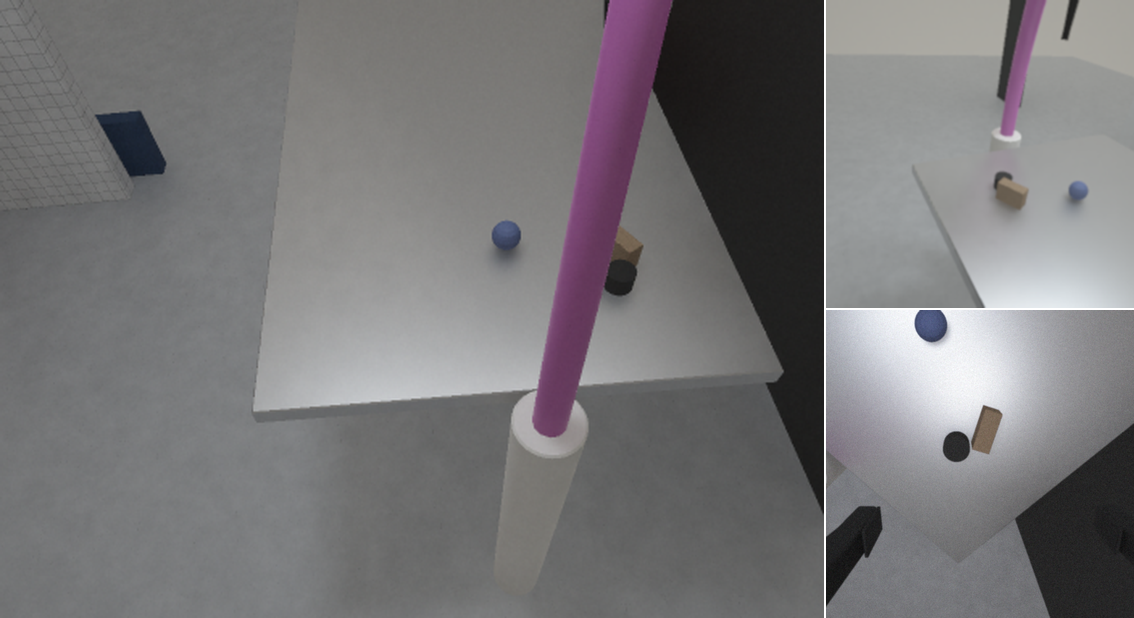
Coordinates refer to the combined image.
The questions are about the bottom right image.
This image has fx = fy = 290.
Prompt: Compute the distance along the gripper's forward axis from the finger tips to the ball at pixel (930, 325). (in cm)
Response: roughly 29.1cm

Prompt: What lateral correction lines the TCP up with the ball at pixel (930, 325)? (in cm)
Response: left 5.2cm

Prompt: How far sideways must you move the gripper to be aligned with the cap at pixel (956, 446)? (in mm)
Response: left 24mm

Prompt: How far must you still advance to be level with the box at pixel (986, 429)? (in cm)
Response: roughly 29.3cm

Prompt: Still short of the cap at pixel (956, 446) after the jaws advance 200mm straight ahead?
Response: yes

